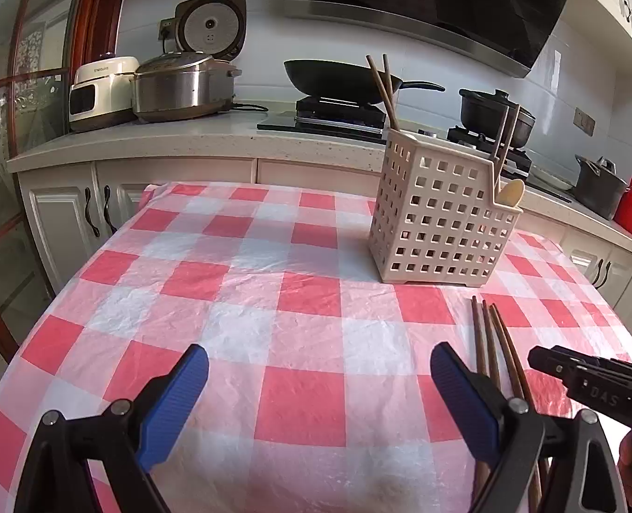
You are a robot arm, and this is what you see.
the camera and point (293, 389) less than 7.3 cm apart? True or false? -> false
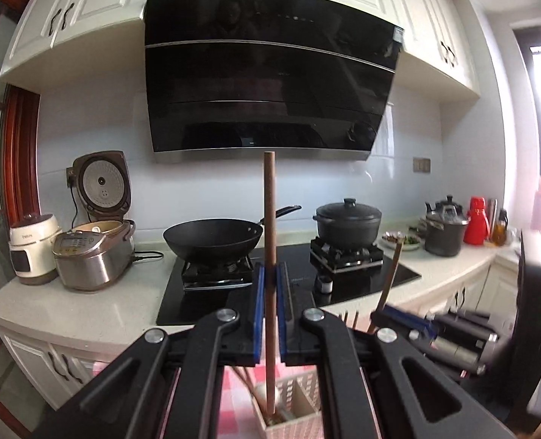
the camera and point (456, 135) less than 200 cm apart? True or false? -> true
